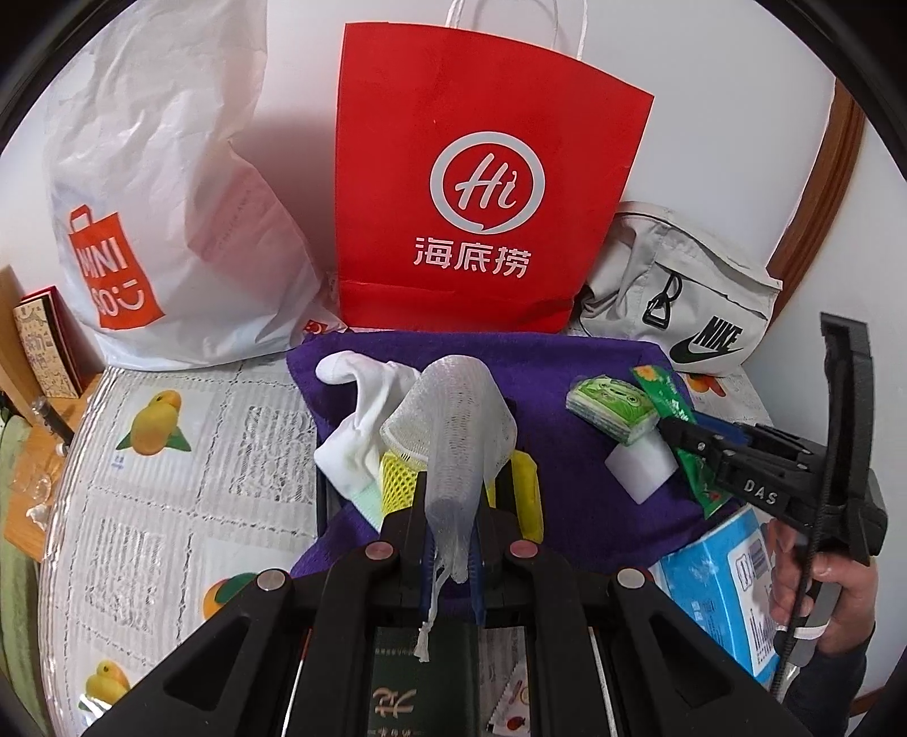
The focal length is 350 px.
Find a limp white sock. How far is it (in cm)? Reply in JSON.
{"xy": [357, 419], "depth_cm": 19.7}
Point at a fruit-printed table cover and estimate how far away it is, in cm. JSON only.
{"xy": [170, 511], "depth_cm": 18.3}
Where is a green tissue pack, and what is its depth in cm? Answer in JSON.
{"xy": [609, 398], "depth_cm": 26.8}
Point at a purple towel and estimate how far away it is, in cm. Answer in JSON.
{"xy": [567, 511], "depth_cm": 24.1}
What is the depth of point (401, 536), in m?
0.083
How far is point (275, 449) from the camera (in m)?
0.234
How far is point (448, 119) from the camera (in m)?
0.180
